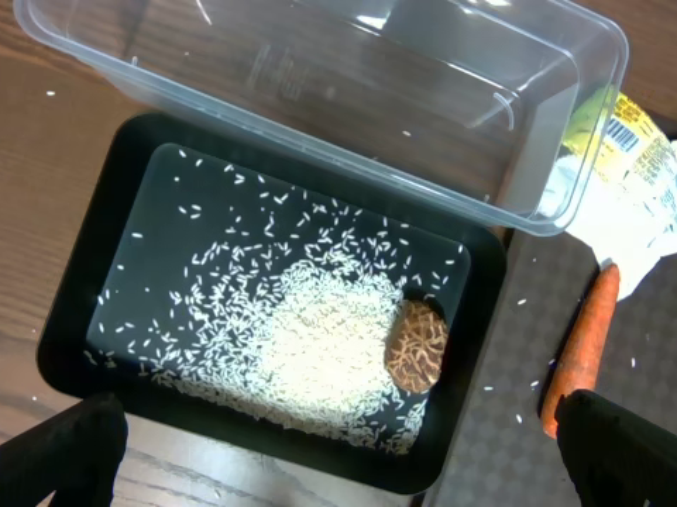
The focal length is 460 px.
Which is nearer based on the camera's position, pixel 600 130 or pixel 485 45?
pixel 600 130

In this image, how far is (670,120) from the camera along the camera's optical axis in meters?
0.363

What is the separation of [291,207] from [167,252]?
0.094m

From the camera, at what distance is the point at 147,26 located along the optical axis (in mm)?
331

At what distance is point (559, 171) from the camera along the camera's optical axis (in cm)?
27.5

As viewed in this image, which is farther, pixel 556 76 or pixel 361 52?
pixel 361 52

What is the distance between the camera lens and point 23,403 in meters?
0.317

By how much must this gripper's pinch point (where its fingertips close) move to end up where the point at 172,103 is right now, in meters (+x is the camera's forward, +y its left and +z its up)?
(0.177, 0.099, 0.123)

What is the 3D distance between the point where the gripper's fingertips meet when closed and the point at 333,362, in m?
0.242

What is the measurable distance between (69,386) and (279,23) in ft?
0.958

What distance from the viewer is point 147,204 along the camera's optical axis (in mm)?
326

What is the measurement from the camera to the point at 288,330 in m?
0.331

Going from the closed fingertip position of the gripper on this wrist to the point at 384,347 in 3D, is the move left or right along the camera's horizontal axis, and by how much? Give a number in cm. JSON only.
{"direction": "right", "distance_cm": 3.3}

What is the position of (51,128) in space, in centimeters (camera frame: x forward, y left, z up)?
(32.5, 20.4, 8.9)

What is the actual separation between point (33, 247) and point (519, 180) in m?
0.346

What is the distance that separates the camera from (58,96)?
1.070ft

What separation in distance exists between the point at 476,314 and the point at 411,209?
9.0cm

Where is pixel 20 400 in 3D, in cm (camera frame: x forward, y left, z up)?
(31.7, 22.1, -10.2)

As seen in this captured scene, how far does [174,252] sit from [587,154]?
27.3 cm

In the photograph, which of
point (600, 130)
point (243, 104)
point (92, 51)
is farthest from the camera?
point (243, 104)

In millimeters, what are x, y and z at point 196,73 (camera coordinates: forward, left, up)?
(333, 103, 131)

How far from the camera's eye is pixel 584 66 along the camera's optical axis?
0.910 ft

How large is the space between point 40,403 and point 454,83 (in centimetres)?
37.9

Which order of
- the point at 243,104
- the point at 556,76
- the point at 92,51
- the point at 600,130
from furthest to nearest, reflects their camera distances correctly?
1. the point at 243,104
2. the point at 556,76
3. the point at 600,130
4. the point at 92,51

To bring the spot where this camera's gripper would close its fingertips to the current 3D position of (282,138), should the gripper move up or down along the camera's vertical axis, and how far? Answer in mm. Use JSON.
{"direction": "up", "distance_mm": 94}

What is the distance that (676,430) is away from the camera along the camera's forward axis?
0.354 m

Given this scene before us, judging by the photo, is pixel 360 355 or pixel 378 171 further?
pixel 360 355
